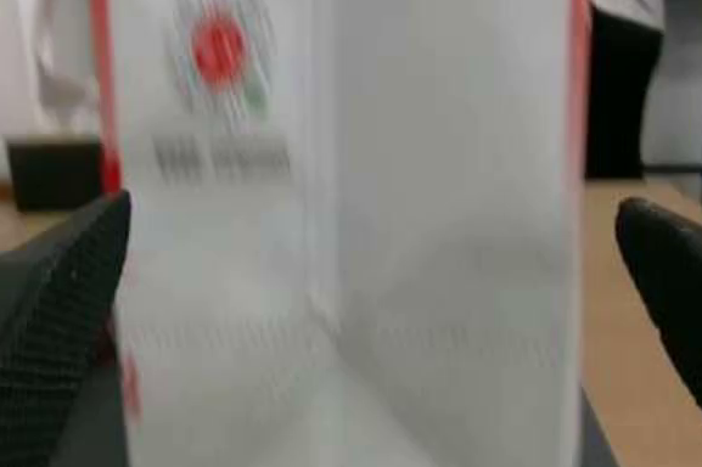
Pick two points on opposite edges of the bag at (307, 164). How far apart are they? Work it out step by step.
Actual span ≈ 17.3 cm
Edge pixels: (125, 165), (573, 164)
Span in the image = sqrt((573 - 125)^2 + (165 - 164)^2) = 448 px
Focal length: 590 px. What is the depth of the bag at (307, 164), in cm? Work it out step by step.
Depth = focal length * actual span / span in the image = 590 * 17.3 / 448 = 22.8 cm
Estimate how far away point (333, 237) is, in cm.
23.9
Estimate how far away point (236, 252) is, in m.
0.242
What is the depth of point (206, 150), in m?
0.236
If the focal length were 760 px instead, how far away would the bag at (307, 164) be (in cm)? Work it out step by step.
Depth = focal length * actual span / span in the image = 760 * 17.3 / 448 = 29.3 cm
